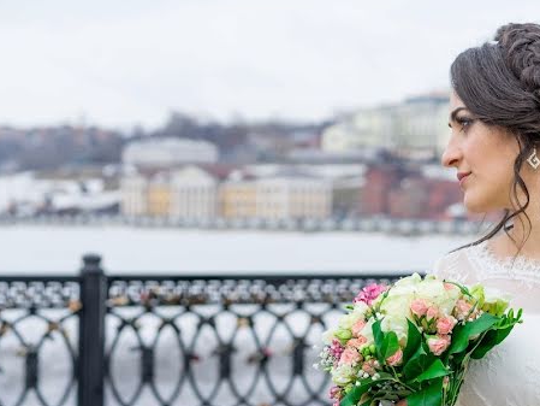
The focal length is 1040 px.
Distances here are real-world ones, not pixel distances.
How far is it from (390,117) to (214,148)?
6414 millimetres

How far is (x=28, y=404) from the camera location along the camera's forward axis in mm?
7687

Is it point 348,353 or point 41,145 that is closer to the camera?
point 348,353

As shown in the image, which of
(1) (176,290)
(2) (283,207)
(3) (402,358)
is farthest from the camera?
(2) (283,207)

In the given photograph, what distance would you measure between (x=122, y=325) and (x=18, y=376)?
1.81 m

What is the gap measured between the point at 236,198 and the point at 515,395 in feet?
102

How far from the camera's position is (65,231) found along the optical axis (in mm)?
55542

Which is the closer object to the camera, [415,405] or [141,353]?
[415,405]

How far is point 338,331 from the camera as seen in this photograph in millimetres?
1694

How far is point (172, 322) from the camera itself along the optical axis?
578 cm

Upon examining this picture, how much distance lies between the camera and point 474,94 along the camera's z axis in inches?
71.1

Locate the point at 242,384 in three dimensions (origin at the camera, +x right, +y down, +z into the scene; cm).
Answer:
(-23, 151, 861)

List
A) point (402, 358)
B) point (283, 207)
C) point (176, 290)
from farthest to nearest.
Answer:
point (283, 207) > point (176, 290) > point (402, 358)

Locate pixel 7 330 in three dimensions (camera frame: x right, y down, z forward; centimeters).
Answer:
(-138, 67, 551)

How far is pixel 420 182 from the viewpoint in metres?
32.5

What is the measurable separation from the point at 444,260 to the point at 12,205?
3491 centimetres

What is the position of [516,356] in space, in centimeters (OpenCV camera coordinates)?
(42, 26, 176)

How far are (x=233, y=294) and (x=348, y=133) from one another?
1208 inches

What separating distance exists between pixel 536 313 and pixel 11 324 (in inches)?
162

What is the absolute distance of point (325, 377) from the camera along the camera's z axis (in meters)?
6.93

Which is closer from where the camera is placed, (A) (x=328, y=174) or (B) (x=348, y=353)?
(B) (x=348, y=353)

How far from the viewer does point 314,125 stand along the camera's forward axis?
126ft

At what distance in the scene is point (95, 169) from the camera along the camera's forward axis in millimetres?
34162
